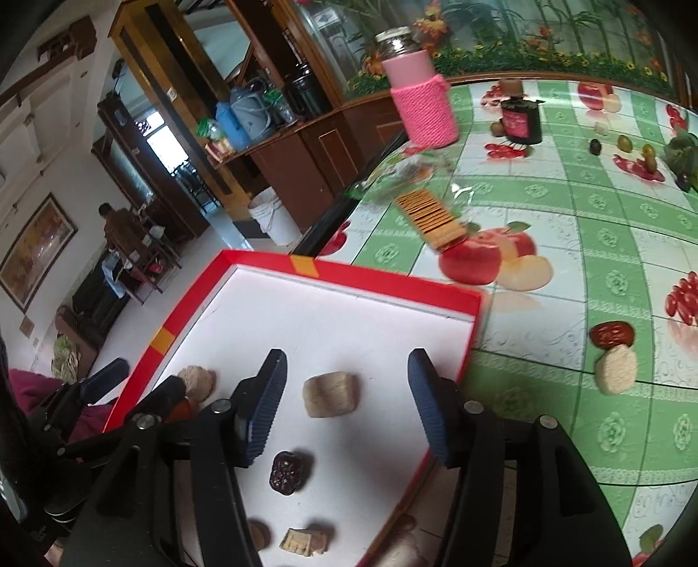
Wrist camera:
**Question:** Under 30 centimetres from the camera, pixel (476, 364)? Return a boolean.
**Answer:** True

**Question:** From the camera, how far is pixel (114, 297)? Answer in centimetres.
**Answer:** 279.4

**Question:** Give the depth of pixel (298, 58) relative to the camera. Answer in centimetres.
**Answer:** 104.2

